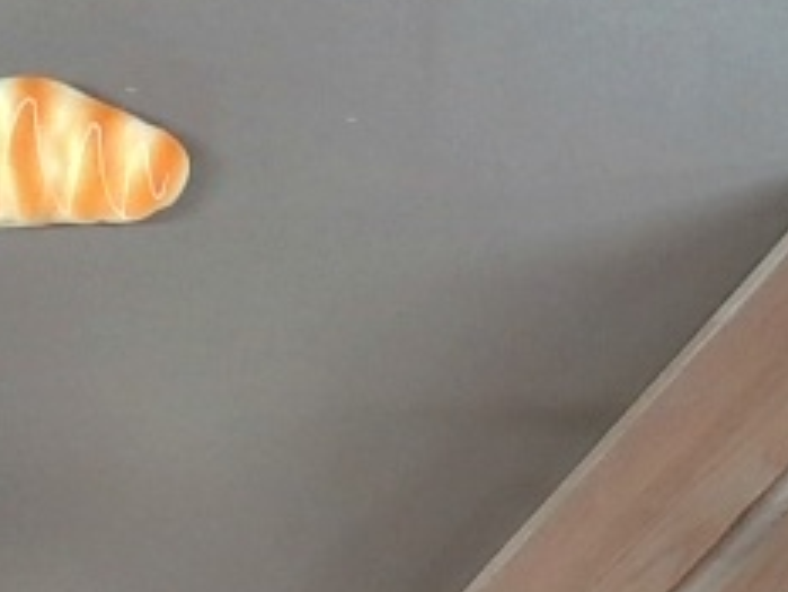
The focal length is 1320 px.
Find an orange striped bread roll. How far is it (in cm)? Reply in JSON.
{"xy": [25, 150], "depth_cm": 54.5}
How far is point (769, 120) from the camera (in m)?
0.57
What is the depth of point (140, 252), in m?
0.58
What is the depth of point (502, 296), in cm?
58.3
